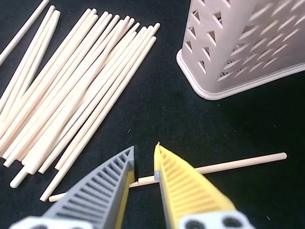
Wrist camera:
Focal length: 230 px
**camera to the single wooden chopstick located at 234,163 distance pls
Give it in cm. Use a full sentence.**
The single wooden chopstick located at 234,163 appears at a camera distance of 18.8 cm.

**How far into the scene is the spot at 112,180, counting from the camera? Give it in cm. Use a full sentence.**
The camera is separated from the spot at 112,180 by 9.9 cm.

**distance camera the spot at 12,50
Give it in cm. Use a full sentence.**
From the viewpoint of this photo, the spot at 12,50 is 23.8 cm away.

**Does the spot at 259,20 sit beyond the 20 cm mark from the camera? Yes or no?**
No.

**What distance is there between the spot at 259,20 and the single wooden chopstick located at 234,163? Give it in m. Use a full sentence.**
The Euclidean distance from the spot at 259,20 to the single wooden chopstick located at 234,163 measures 0.108 m.

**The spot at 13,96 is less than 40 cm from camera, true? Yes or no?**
Yes.

